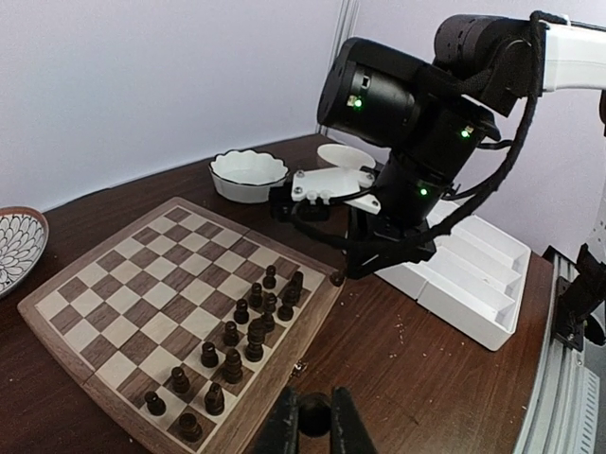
Q1. For this image, is pixel (458, 235) less than 100 centimetres away from the camera? (yes/no)
A1. yes

Q2. Which is the more faraway one, pixel (63, 357) or pixel (278, 295)? Reply in plain English.
A2. The farther one is pixel (278, 295).

Q3. Tell me how far into the scene pixel (478, 45) sits, measured from the camera. In centimeters, please. No need to be exact. Reply in plain English.
A3. Pixel (478, 45) sits about 16 centimetres away.

Q4. What's the straight distance from pixel (376, 317) over to pixel (63, 357) in centimeters? No need to be exact. Reply in plain English.
A4. ~35 centimetres

Q5. Check if pixel (364, 294) is closer to camera than pixel (167, 200). (yes/no)
A5. yes

Q6. how far away is pixel (376, 317) from the camera in this shot
In centimeters, please. No need to be exact. Reply in plain English.
A6. The camera is 38 centimetres from pixel (376, 317).

Q7. Can you estimate how far pixel (278, 295) is from pixel (478, 45) in centimeters? No need to be exact. Reply in plain English.
A7. Roughly 30 centimetres in a straight line.

